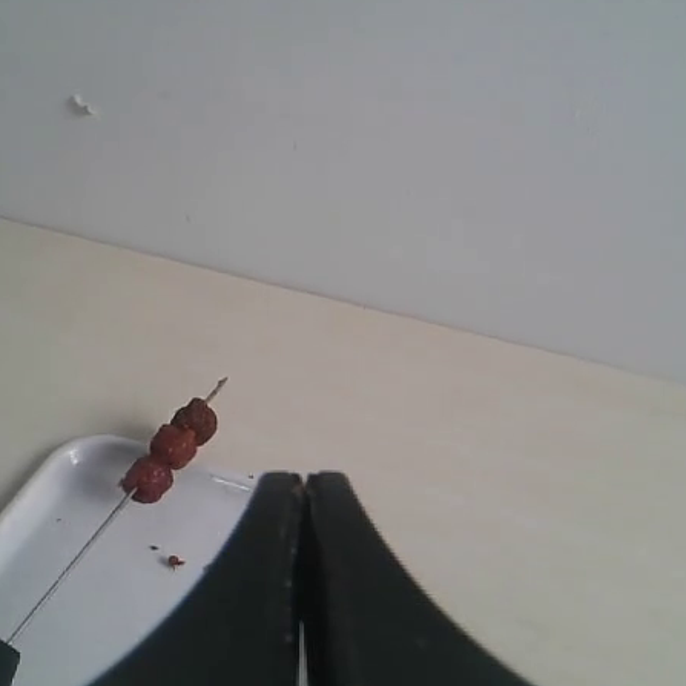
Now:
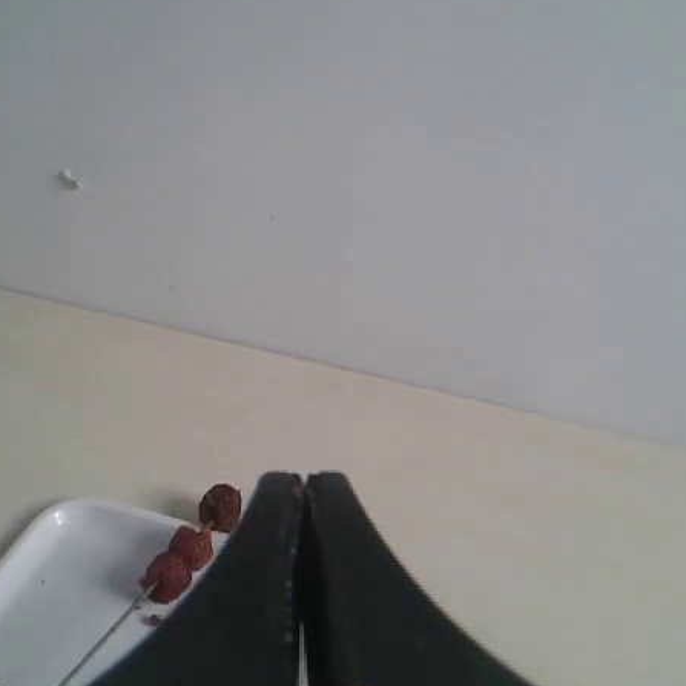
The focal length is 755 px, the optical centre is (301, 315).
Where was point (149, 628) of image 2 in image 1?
[166, 570]
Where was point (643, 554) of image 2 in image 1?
[677, 499]
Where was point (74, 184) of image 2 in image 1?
[84, 111]
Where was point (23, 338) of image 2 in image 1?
[30, 271]
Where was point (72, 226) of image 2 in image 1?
[78, 152]
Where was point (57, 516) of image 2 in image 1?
[72, 455]
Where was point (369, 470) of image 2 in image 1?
[390, 410]
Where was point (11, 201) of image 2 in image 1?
[13, 126]
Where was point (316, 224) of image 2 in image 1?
[338, 151]
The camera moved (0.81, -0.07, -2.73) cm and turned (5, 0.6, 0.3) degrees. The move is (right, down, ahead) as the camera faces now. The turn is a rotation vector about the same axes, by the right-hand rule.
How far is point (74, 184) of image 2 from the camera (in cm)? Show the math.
Match in image 1: (84, 111)
Lens distortion: small
Corrected for the turn = (84, 111) rotated by (-5, -0.6, -0.3) degrees = (79, 181)
Shift in x = 79 - 74 = 5 px, too small to triangulate
Depth by eye: about 63.2 cm
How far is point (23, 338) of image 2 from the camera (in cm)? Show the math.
Match in image 1: (30, 271)
Lens distortion: small
Corrected for the turn = (30, 271) rotated by (-5, -0.6, -0.3) degrees = (21, 338)
Shift in x = 21 - 23 = -2 px, too small to triangulate
Depth by eye: about 65.9 cm
